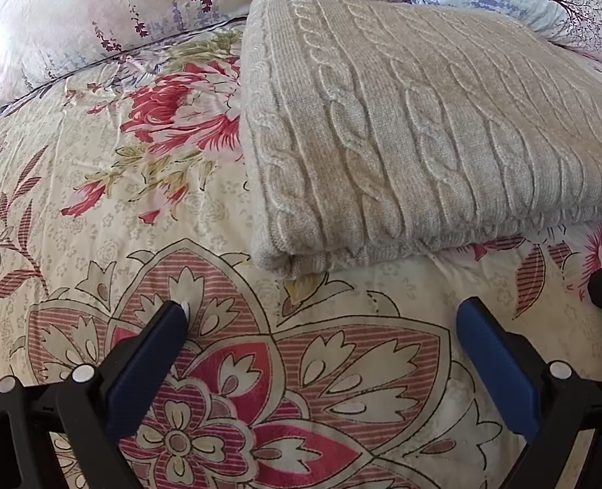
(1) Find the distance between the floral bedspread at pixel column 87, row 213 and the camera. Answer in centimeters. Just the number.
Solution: 14.4
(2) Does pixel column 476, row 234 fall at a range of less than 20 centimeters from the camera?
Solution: yes
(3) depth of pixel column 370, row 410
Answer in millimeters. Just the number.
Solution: 92
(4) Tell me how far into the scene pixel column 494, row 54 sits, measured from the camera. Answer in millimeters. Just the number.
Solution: 120
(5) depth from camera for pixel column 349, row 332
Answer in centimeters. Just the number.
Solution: 10.8
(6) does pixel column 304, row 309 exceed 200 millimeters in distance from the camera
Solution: no
